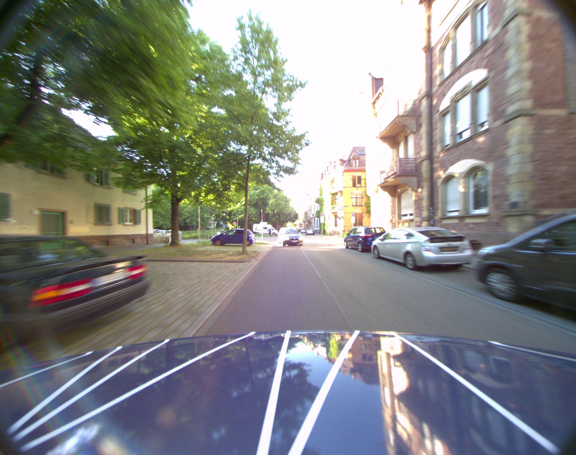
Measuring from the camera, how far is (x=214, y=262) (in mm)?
9477

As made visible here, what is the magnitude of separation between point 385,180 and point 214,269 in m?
12.5

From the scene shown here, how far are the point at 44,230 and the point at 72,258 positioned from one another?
13.1 meters

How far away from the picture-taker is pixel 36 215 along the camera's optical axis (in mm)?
10804

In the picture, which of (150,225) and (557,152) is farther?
(150,225)

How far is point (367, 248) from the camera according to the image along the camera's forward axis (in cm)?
1177

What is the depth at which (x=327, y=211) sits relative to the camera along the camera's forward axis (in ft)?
126

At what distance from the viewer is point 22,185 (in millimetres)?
10286

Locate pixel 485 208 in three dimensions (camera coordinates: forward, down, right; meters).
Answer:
(8.75, -0.91, 8.50)

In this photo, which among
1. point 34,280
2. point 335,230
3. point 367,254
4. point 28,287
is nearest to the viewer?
point 28,287

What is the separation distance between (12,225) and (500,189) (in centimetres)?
2165

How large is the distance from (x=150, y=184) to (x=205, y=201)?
174 inches

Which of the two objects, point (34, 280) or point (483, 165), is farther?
point (483, 165)

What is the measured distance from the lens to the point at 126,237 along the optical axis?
16833mm

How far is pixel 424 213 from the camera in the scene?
11460mm

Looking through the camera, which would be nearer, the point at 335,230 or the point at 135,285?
the point at 135,285

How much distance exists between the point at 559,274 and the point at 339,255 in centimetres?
919

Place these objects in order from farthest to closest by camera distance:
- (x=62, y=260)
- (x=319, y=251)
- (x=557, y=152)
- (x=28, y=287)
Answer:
1. (x=319, y=251)
2. (x=557, y=152)
3. (x=62, y=260)
4. (x=28, y=287)

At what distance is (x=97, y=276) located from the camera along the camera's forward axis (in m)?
2.80

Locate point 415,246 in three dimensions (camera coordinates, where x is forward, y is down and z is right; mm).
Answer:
(6838, 553, 4252)

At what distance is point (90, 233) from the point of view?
45.3 ft

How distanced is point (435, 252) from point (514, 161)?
4587mm

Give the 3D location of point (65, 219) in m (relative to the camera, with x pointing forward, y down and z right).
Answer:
(12.25, -0.59, -13.58)
